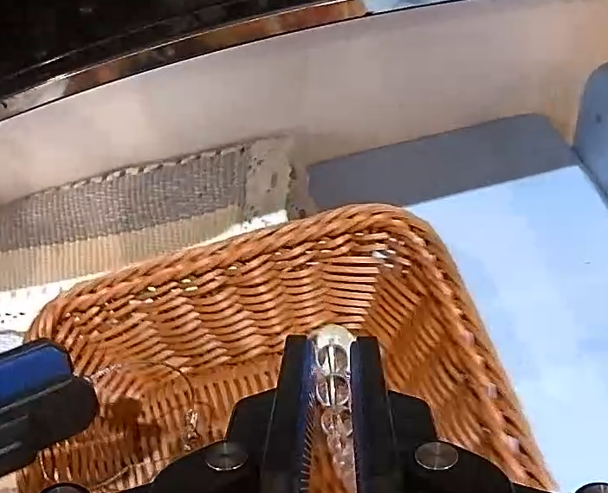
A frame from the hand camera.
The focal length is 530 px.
<question>How far off is pixel 162,298 from whoever took this picture in mm?</question>
<answer>238</answer>
<question>Along the viewing direction, how far away is pixel 507,265 in mm?</question>
<answer>276</answer>
<question>Give me the range from the camera to pixel 490,417. Answer in mm.</question>
<answer>170</answer>
<question>what is distance of pixel 202,451 to the camera
Answer in mm.</question>
<answer>82</answer>
<question>Find the depth of pixel 226,330. Answer in mm.</question>
<answer>253</answer>
<question>In this picture, how far from the camera is pixel 188,153 in mm?</question>
<answer>329</answer>
<question>Work out how far pixel 204,67 is from the camera's viewpoint. Answer in mm.</question>
<answer>287</answer>
